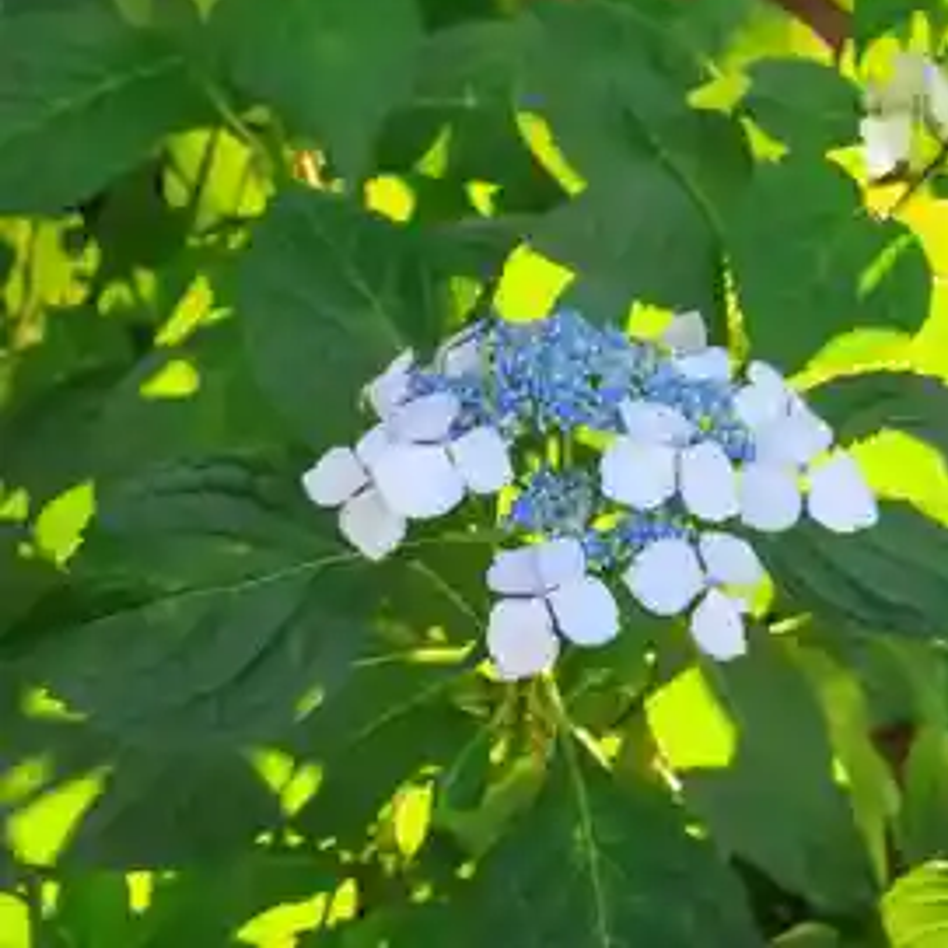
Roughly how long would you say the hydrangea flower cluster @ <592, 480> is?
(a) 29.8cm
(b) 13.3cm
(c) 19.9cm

(b)

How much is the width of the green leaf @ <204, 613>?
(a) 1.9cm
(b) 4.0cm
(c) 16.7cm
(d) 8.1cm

(d)

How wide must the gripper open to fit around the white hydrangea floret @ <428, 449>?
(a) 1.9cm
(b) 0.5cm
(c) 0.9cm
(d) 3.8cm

(d)

